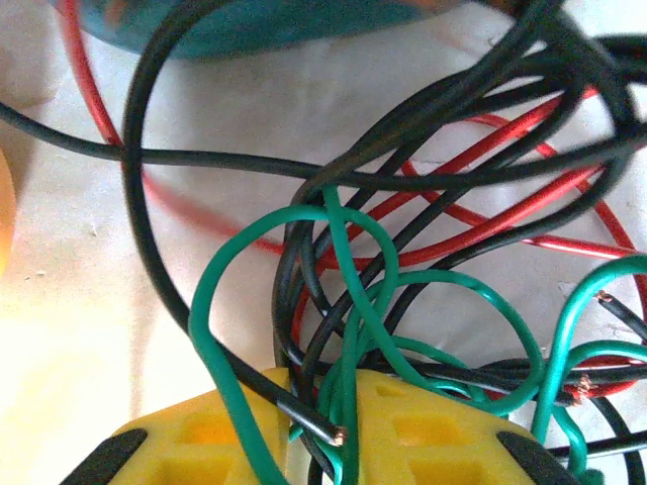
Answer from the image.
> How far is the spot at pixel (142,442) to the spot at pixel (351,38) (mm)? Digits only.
114
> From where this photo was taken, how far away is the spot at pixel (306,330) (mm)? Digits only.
100
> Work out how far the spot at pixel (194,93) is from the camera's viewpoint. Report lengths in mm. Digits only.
111
